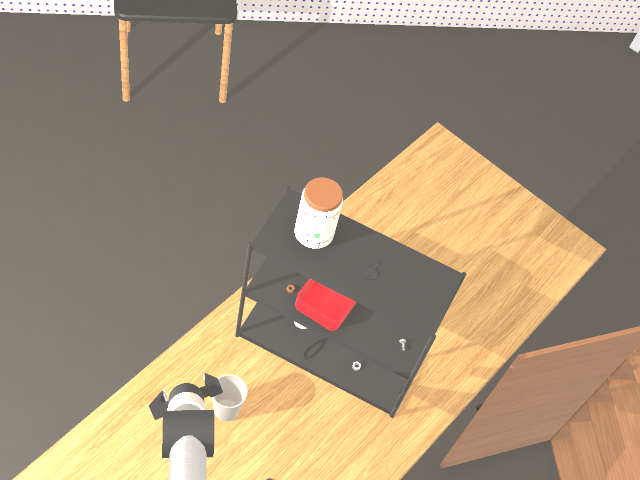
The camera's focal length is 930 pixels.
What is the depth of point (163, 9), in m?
3.342
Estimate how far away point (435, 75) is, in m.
4.001
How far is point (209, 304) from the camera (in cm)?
323.5
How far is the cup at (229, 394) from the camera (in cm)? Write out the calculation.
Real span: about 10.9 cm
Edges: (222, 420), (235, 376)
Span in the image = sqrt((235 - 222)^2 + (420 - 376)^2) = 46 px
Distance from the camera = focal length * real span / span in the image = 930 * 10.9 / 46 = 220.4 cm
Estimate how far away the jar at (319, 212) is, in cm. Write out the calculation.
Real span: about 8.3 cm
Edges: (299, 208), (338, 217)
Span in the image = sqrt((338 - 299)^2 + (217 - 208)^2) = 40 px
Distance from the camera = focal length * real span / span in the image = 930 * 8.3 / 40 = 193.0 cm
